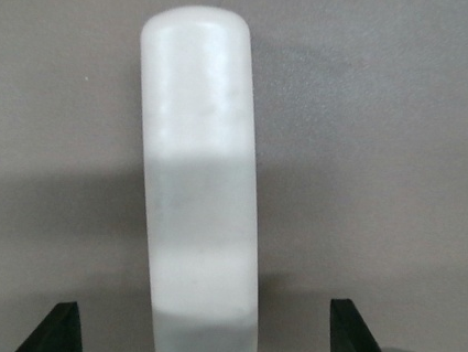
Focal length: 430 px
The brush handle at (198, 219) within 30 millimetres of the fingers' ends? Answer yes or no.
no
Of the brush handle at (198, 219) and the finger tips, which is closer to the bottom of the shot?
the finger tips
